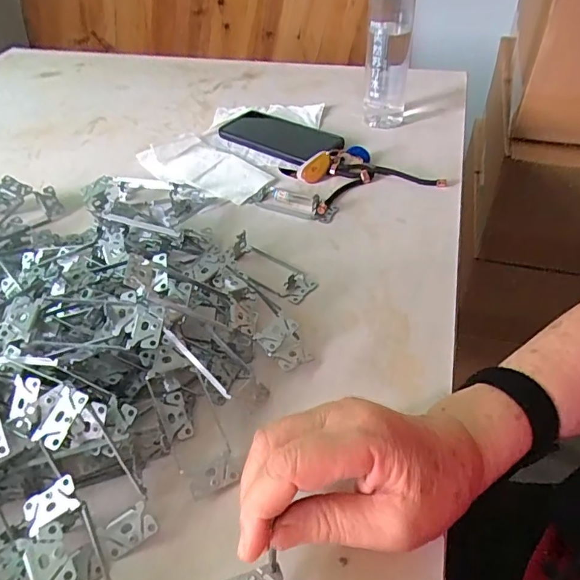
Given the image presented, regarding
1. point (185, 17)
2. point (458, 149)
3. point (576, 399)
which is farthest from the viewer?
point (185, 17)

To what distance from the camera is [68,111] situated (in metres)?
0.734

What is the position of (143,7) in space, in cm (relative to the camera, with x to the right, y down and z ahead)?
(-41.1, -79.5, 135.3)

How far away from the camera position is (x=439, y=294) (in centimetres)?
42.8

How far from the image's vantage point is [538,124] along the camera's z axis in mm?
733

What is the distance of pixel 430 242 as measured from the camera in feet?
1.591

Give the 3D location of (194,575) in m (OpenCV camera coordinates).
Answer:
(-0.055, 0.164, 0.276)

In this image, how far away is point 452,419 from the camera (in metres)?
0.288

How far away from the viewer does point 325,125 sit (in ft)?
2.235

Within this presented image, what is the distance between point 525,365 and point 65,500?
294mm

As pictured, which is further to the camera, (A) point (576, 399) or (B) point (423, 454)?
(A) point (576, 399)

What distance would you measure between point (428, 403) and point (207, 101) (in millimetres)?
587

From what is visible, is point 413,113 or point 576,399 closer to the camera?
point 576,399

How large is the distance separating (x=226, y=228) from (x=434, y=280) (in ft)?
0.723

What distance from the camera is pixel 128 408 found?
0.313m

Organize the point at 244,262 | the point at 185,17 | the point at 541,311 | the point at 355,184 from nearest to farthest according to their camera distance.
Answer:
the point at 244,262 < the point at 355,184 < the point at 541,311 < the point at 185,17

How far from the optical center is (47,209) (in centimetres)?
53.1

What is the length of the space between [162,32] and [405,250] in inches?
50.36

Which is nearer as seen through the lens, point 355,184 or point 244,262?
point 244,262

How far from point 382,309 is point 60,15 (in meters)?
1.421

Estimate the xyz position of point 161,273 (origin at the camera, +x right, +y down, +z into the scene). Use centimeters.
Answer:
(-9.7, -1.3, 36.3)

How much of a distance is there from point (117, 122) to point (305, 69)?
31.5 centimetres

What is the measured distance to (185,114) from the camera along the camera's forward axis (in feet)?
2.326
